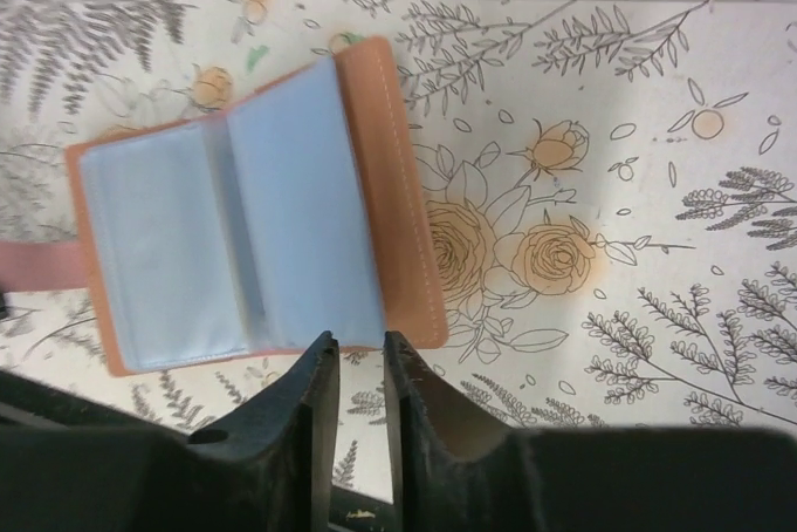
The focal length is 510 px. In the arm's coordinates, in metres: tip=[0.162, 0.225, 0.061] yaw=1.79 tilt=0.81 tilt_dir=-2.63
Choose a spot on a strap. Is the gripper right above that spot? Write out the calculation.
Strap: at (16, 266)
Spot straight below the gripper: (390, 323)
Gap right in the picture ≈ -0.149 m
Gap up in the picture ≈ 0.019 m
Picture right, in the arm's axes = (cos(yaw), sin(yaw)) = (cos(1.79), sin(1.79)) = (-0.217, 0.976)
Picture up, in the arm's axes = (-sin(yaw), cos(yaw)) = (-0.976, -0.217)
Move = gap right · picture right + gap up · picture up = -0.149 · (-0.217, 0.976) + 0.019 · (-0.976, -0.217) = (0.014, -0.150) m
Target = tip + move = (0.162, 0.225) + (0.014, -0.150) = (0.176, 0.075) m
Length of the move = √(0.014² + (-0.150)²) = 0.151 m
Lined up (within 0.02 m)? 0.151 ≥ 0.02, so no
